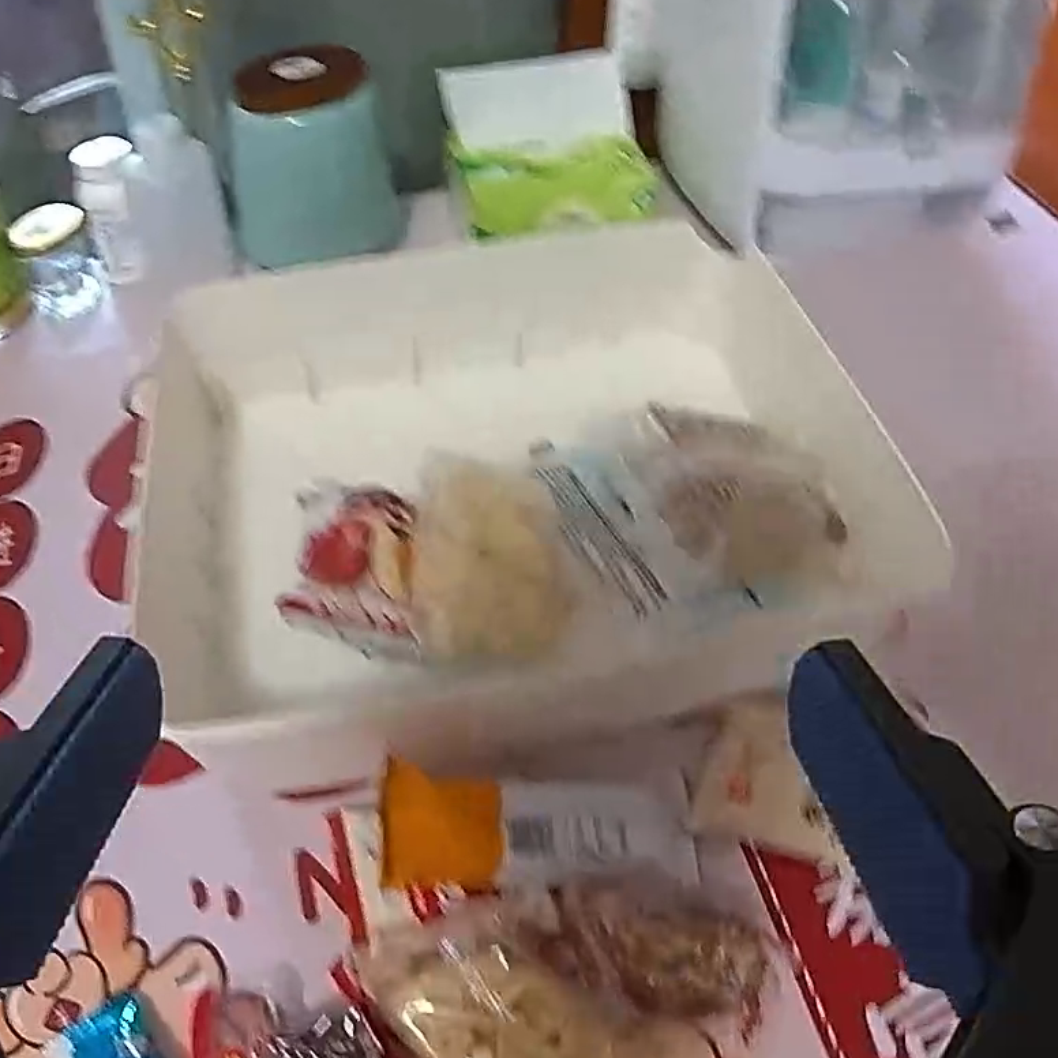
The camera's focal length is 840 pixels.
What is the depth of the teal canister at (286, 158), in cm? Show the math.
True size ≈ 10.0 cm
Edge pixels: (230, 168), (382, 142)
Size in pixels = √((382 - 230)² + (168 - 142)²) = 154 px
Depth = focal length · true size / size in pixels = 840 · 10.0 / 154 = 54.5 cm
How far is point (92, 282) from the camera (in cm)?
55.1
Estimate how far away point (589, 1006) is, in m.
0.232
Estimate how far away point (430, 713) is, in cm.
26.8
